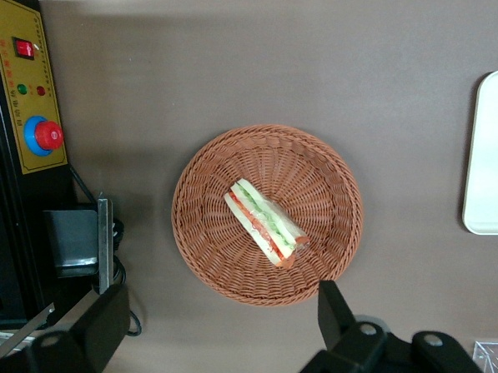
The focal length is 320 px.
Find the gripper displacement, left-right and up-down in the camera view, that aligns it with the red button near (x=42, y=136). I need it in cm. Left: 30.6 cm / up: 6.1 cm
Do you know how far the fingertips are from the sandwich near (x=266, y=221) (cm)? 29.1 cm
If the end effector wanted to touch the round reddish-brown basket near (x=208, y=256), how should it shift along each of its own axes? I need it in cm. Left: 8.6 cm / down: 13.9 cm / forward: 35.7 cm
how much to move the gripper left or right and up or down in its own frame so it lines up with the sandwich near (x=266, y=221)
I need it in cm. Right: 1.0 cm / down: 5.7 cm
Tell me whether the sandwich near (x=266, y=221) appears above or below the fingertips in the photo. Above
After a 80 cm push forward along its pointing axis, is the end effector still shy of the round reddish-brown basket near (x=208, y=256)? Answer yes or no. No
